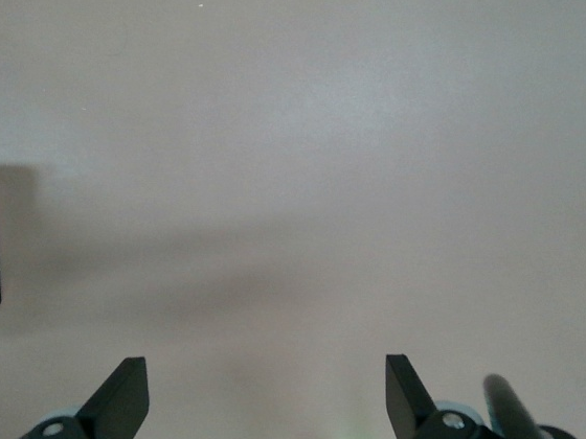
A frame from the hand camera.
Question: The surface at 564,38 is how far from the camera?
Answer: Looks like 61.3 centimeters.

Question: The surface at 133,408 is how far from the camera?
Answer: Looks like 14.0 centimeters.

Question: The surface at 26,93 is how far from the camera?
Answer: Looks like 63.1 centimeters.

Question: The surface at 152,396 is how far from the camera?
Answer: Looks like 70.7 centimeters.

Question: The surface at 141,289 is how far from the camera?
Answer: Looks like 67.9 centimeters.

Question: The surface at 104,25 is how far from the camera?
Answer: Looks like 61.5 centimeters.

